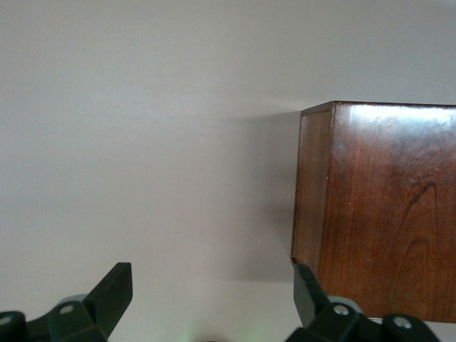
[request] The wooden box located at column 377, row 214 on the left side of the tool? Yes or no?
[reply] no
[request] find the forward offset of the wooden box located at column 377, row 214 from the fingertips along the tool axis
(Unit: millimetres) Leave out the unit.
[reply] 256
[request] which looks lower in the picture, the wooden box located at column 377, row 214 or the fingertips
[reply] the fingertips
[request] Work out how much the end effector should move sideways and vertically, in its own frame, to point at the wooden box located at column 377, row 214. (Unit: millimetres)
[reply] 237 right; 23 down
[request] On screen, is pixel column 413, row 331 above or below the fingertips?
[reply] below
